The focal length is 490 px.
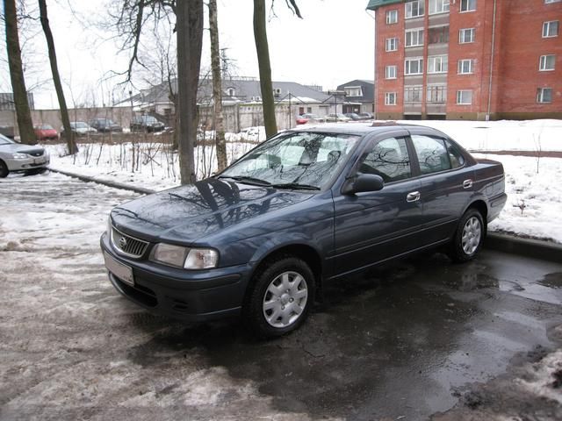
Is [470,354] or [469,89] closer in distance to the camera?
[470,354]

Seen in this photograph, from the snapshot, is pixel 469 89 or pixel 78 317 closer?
pixel 78 317

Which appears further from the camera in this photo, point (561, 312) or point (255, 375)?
point (561, 312)

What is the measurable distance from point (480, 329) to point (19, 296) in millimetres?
4208

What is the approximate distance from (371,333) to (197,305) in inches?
57.6

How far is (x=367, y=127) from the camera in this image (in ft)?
16.1

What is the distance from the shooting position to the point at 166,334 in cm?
392

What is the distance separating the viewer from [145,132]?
15578mm

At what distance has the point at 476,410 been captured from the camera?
114 inches

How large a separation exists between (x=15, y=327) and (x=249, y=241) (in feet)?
7.09

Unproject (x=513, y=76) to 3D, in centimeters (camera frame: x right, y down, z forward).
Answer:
(2030, -1171, 4241)

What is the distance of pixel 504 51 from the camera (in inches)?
1689

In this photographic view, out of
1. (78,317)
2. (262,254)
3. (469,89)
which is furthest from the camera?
(469,89)

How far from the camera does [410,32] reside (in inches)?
1907

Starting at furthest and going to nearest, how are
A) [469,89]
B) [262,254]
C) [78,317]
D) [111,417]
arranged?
[469,89]
[78,317]
[262,254]
[111,417]

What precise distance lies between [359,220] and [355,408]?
5.70 ft

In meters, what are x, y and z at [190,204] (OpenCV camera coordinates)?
(-0.76, -0.05, 4.08)

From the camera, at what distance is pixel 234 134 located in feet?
92.6

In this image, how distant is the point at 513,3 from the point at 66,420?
4863 cm

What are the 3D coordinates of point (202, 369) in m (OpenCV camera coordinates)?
(-0.55, 1.11, 3.38)

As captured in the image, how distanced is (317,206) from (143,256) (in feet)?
4.63

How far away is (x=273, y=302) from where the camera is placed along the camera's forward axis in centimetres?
371

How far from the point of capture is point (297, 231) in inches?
148
